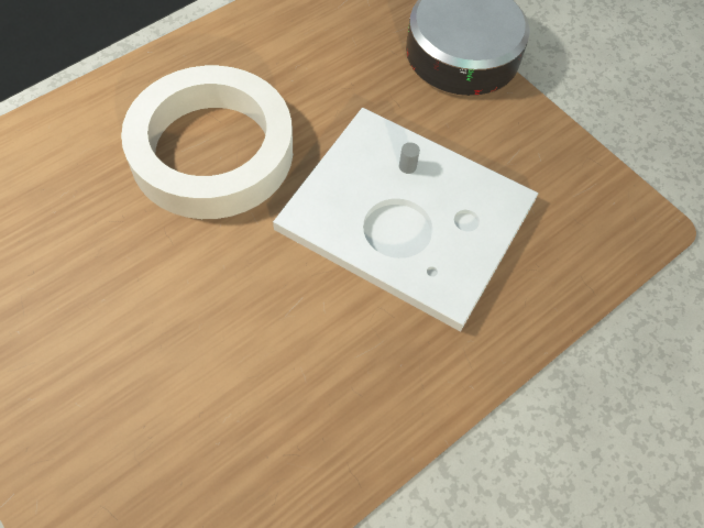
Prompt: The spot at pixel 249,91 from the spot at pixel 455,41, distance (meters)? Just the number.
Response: 0.15

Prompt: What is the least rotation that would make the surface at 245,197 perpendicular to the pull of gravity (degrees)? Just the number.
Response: 90

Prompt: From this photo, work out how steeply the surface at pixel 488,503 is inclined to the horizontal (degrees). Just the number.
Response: 0

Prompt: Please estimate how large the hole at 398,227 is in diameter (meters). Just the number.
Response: 0.04

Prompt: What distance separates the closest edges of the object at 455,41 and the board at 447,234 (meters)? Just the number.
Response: 0.05

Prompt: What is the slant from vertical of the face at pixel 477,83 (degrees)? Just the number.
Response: 0

